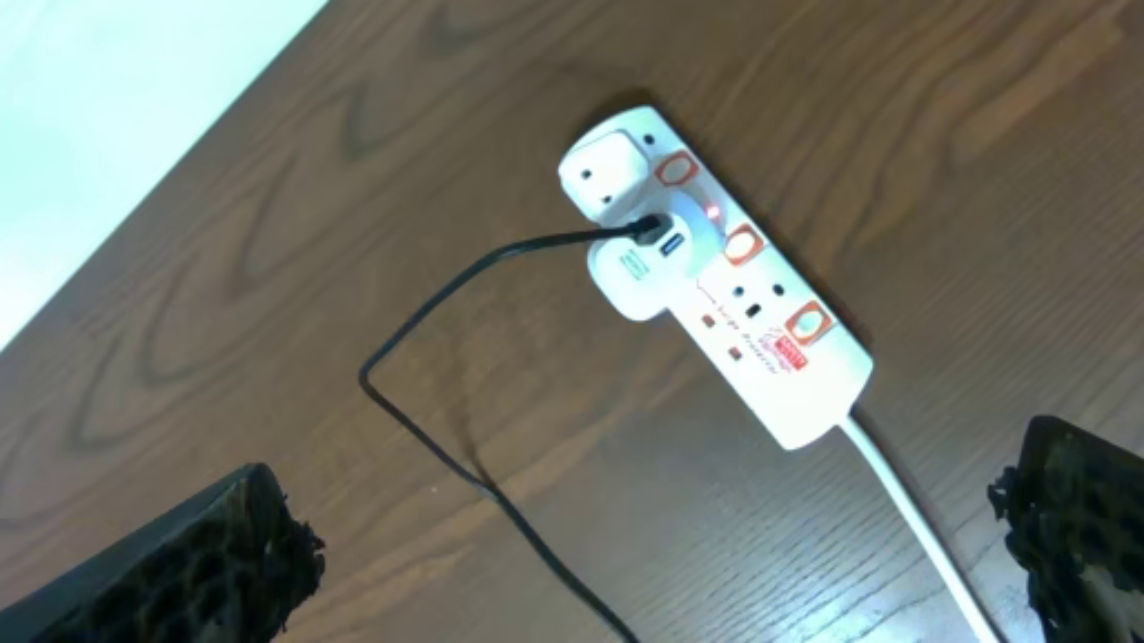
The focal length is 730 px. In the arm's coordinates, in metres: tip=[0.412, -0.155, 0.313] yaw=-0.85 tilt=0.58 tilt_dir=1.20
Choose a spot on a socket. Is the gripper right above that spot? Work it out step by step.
Socket: at (777, 343)
Going straight down, the gripper lands at: (789, 349)
Gap right in the picture ≈ -0.005 m
Gap up in the picture ≈ 0.003 m
Picture right, in the arm's axes = (cos(yaw), sin(yaw)) = (cos(-0.85), sin(-0.85)) = (0.660, -0.751)
Picture up, in the arm's axes = (-sin(yaw), cos(yaw)) = (0.751, 0.660)
Move = gap right × picture right + gap up × picture up = -0.005 × (0.660, -0.751) + 0.003 × (0.751, 0.660) = (-0.001, 0.006) m
Goal = tip + move = (0.412, -0.155) + (-0.001, 0.006) = (0.411, -0.149) m
Distance to move = √((-0.001)² + 0.006²) = 0.006 m
Lined up (within 0.02 m)? 0.006 < 0.02, so yes
